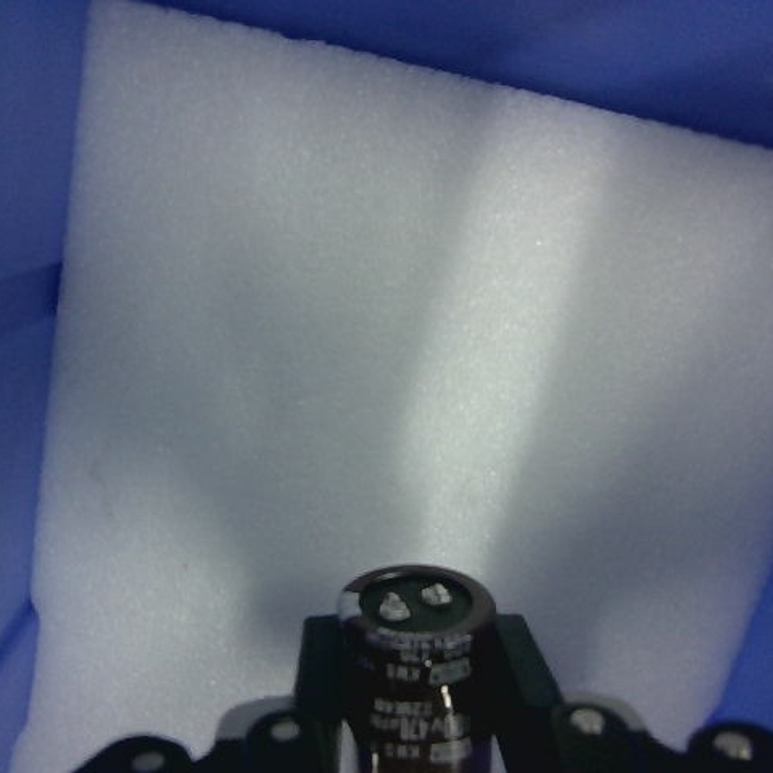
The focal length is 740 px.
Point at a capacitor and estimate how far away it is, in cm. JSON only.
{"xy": [421, 636], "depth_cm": 13.6}
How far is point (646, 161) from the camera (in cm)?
17.3
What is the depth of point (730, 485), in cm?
19.4
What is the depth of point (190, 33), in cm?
16.2
